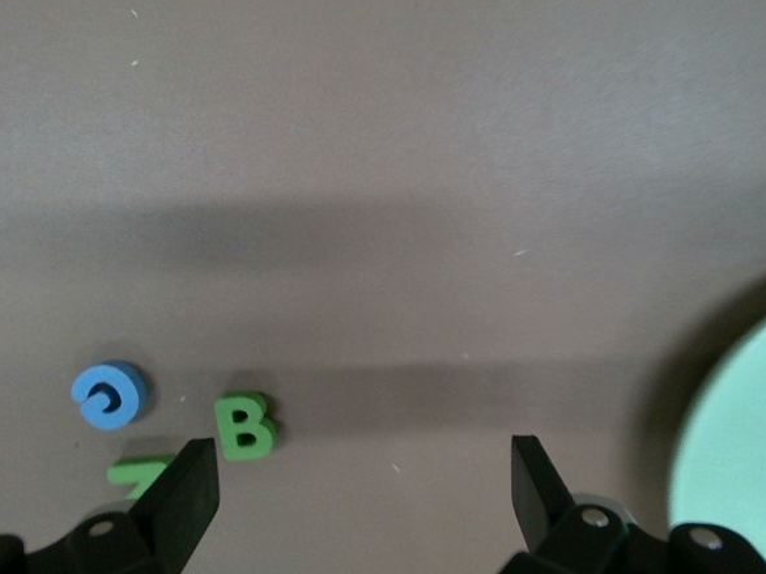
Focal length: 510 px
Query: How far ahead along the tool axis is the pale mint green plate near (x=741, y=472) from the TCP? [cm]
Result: 5.7 cm along the approach axis.
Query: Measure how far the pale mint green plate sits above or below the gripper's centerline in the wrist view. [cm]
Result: Move 4.3 cm down.
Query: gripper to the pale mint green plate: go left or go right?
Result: Hmm, right.
